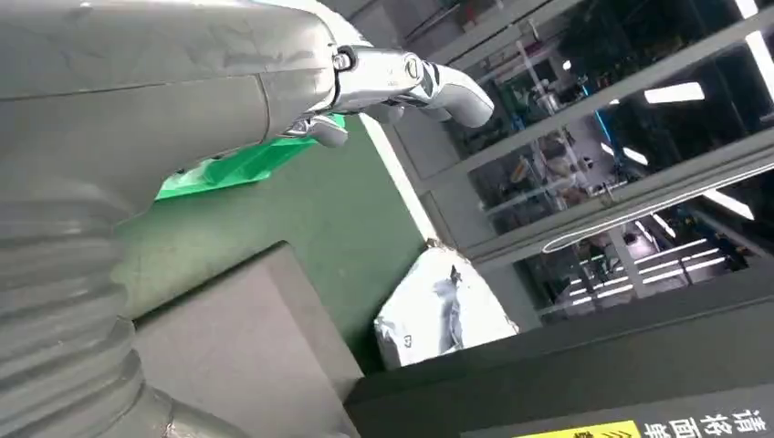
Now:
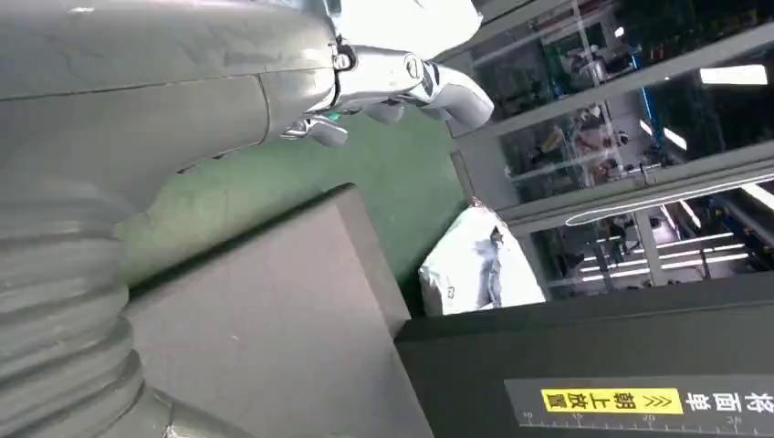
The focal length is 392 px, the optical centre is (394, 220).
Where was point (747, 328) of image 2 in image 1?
[685, 346]
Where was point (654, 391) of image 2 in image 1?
[613, 427]
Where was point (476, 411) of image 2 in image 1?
out of view
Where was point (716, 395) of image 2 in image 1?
[673, 423]
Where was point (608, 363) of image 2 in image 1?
[560, 402]
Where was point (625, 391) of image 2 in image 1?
[584, 430]
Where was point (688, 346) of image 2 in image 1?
[634, 373]
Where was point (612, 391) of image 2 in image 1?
[572, 431]
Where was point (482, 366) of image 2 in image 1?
[436, 421]
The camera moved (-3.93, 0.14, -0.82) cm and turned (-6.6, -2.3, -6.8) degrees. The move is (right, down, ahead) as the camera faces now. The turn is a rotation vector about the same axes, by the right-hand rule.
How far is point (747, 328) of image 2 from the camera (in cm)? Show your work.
Same point in image 1: (685, 346)
Lens distortion: small
With the camera's turn undone = (685, 346) rotated by (6.6, 2.3, 6.8) degrees = (685, 335)
Parallax in x = 685 − 747 = -62 px
Pixels from centre = 685 − 394 = 291 px
Depth = (focal length × move right − pixels from centre × move ahead) / parallax = (392 × (-3.93) − 291 × (-0.82)) / (-62) = (-1540.56 − (-238.62)) / (-62) = -1301.94 / (-62) = 21.0 cm
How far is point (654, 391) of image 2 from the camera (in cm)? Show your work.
Same point in image 1: (613, 427)
Lens distortion: small
With the camera's turn undone = (613, 427) rotated by (6.6, 2.3, 6.8) degrees = (598, 400)
Parallax in x = 598 − 654 = -56 px
Pixels from centre = 598 − 394 = 204 px
Depth = (focal length × move right − pixels from centre × move ahead) / parallax = (392 × (-3.93) − 204 × (-0.82)) / (-56) = (-1540.56 − (-167.28)) / (-56) = -1373.28 / (-56) = 24.5 cm
